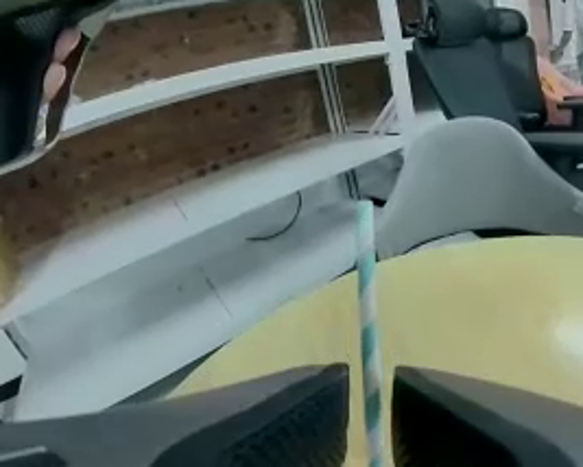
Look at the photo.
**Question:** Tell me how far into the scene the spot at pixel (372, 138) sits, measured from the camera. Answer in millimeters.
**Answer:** about 1353 mm

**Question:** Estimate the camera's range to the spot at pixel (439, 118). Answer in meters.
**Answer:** about 1.394 m

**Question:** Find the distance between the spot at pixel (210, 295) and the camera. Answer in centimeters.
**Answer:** about 140.0 cm

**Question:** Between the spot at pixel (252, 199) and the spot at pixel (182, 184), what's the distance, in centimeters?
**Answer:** about 62.8 cm

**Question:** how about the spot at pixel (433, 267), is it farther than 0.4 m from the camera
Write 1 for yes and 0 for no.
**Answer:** 0

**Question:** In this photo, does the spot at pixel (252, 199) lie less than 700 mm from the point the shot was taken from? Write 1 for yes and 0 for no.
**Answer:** 0

